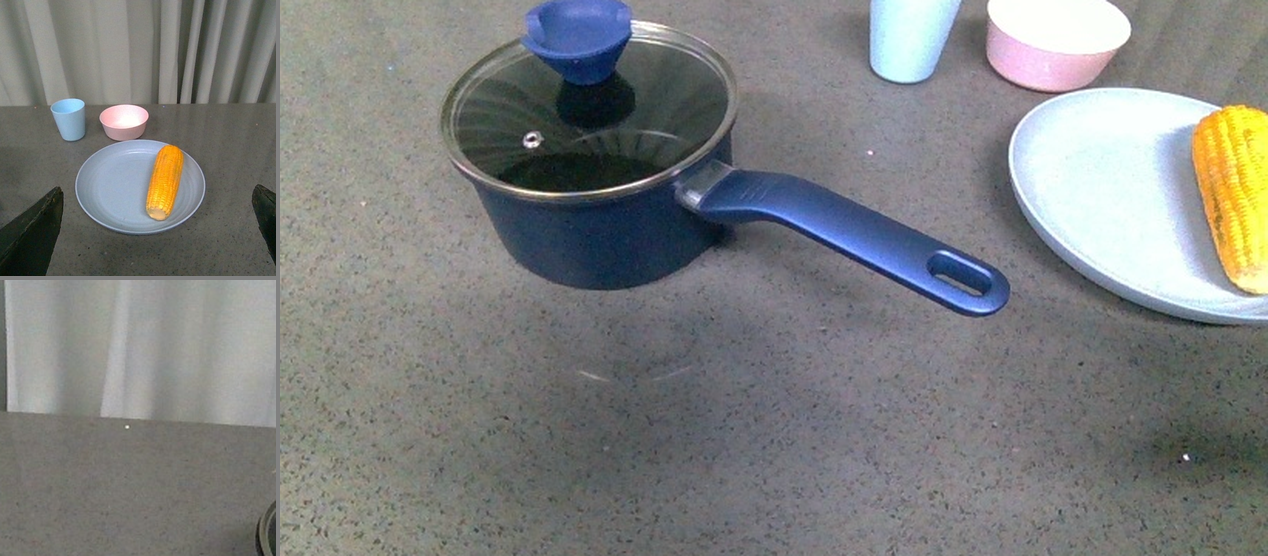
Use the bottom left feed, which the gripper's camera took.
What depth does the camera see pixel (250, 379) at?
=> Close to 0.714 m.
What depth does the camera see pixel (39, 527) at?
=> Close to 0.517 m.
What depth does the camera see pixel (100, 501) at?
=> Close to 0.562 m.
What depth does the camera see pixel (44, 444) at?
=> Close to 0.681 m.
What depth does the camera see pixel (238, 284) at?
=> Close to 0.665 m.
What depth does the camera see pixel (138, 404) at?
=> Close to 0.744 m.
